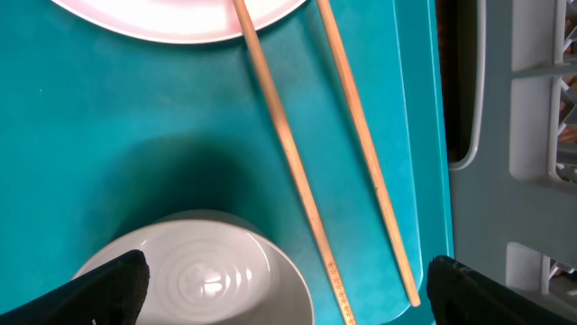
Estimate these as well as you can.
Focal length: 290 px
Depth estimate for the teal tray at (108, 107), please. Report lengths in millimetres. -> 157 mm
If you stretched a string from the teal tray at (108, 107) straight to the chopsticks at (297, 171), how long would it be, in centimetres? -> 10.8 cm
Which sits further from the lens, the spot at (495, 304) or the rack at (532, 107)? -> the rack at (532, 107)
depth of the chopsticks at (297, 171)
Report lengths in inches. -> 6.3 in
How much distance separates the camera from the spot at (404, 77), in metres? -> 0.181 m
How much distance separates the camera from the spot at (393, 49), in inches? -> 7.0 in
